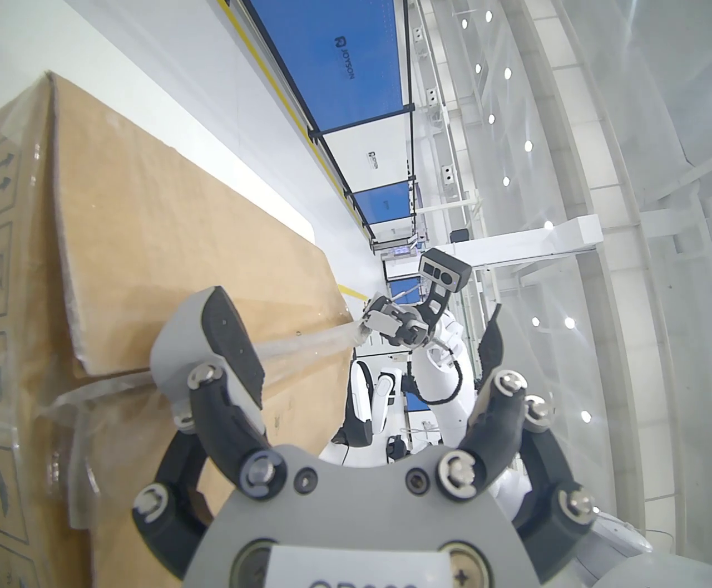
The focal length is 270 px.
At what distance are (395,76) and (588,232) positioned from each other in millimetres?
4432

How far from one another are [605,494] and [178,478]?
293.45 inches

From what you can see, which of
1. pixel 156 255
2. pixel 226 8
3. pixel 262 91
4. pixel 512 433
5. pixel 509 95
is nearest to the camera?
pixel 512 433

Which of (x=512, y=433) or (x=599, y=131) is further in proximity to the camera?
(x=599, y=131)

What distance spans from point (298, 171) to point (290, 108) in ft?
1.875

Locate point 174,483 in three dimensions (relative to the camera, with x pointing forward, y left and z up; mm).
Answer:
(71, 53, -53)

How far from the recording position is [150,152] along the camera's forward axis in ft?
0.422

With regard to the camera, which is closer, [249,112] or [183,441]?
[183,441]

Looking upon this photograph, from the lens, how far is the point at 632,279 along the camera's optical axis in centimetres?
430.3

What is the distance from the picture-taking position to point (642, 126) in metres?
3.665

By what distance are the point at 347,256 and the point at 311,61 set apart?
2208 millimetres

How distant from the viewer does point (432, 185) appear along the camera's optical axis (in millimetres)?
6158

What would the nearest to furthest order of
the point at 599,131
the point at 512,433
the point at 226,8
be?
the point at 512,433
the point at 226,8
the point at 599,131

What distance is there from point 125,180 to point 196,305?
0.254ft

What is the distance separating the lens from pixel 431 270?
0.361m

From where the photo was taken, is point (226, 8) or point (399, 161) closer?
point (226, 8)

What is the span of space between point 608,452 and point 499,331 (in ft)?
22.937

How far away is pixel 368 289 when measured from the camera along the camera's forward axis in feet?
16.236

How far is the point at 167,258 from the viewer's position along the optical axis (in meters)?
0.128

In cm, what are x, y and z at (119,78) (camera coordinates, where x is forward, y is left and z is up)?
(26.9, 27.2, 24.1)

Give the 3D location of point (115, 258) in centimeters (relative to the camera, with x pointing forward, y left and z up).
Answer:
(10.3, 10.0, 1.4)

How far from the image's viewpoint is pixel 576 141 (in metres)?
4.487

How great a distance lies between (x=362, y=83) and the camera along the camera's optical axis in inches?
91.31
